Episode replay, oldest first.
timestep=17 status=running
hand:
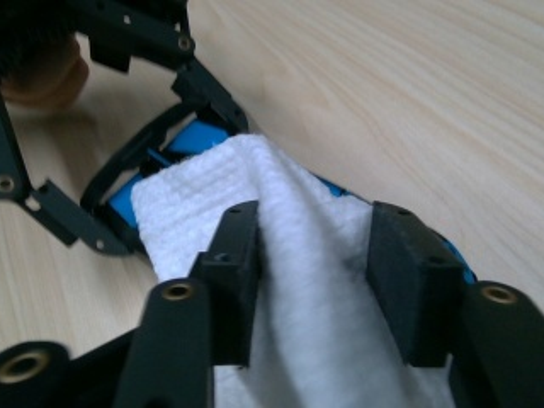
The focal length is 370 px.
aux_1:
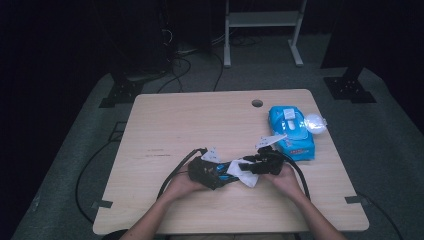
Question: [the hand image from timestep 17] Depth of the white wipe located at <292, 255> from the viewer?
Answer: 9 centimeters

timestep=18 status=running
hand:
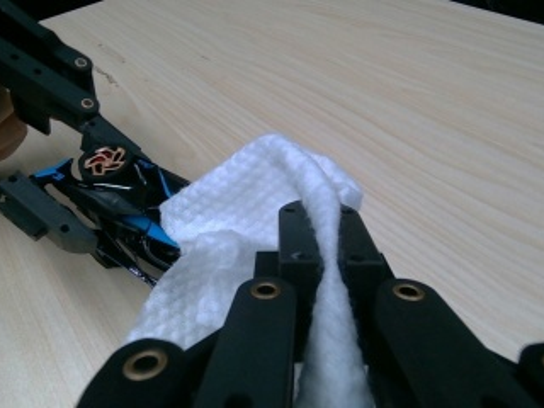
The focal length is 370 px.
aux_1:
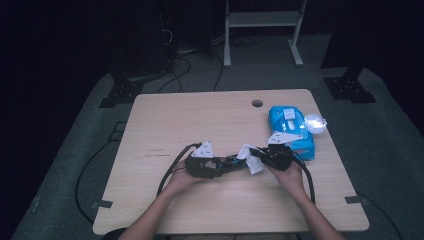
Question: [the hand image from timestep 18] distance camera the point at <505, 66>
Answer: 30 centimeters

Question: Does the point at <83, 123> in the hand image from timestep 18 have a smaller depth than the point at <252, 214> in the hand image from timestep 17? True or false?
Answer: False

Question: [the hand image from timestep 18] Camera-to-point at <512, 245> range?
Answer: 19 centimeters

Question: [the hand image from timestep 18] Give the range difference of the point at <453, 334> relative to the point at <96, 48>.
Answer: -32 centimeters

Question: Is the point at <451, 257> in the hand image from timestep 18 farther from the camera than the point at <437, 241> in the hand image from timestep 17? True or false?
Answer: True

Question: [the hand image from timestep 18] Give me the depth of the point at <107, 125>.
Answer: 17 centimeters

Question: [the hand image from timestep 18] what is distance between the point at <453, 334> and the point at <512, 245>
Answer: 16 centimeters

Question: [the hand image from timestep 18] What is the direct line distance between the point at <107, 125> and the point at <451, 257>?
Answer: 18 centimeters

